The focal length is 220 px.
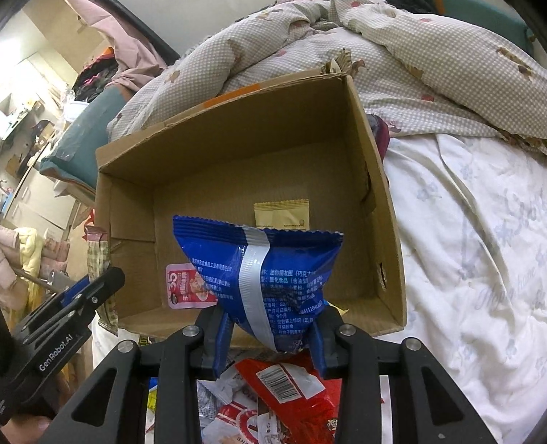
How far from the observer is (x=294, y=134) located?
8.61 inches

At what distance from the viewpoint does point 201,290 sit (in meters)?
0.248

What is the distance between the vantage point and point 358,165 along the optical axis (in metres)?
0.191

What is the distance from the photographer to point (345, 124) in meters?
0.197

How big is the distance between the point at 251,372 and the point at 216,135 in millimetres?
207

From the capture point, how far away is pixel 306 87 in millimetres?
150

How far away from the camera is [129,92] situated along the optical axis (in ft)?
2.103

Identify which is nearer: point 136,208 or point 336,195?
point 336,195

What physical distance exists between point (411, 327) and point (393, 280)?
0.088 metres

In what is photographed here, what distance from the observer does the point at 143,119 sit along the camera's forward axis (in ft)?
1.236

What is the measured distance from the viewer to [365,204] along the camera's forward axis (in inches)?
7.81

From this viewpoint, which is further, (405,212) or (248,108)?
(405,212)

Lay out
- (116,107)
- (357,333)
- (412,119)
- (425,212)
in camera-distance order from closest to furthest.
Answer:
(357,333) → (425,212) → (412,119) → (116,107)

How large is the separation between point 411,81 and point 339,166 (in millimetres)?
253

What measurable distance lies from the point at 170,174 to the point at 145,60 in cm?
93.1

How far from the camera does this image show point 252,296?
0.242 feet

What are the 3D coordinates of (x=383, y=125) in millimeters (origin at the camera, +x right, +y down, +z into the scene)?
(128, -112, 220)

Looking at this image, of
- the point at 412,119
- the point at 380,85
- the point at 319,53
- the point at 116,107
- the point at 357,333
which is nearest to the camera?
the point at 357,333

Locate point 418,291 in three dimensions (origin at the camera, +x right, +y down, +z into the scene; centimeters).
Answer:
(14.0, 6.4, 17.4)

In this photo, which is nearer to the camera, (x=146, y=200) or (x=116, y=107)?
(x=146, y=200)

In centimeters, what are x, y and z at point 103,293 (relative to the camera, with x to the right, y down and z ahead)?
(-12.9, 5.3, 12.7)

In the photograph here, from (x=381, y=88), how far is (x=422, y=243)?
28.0 centimetres

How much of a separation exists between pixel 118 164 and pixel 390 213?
266 millimetres
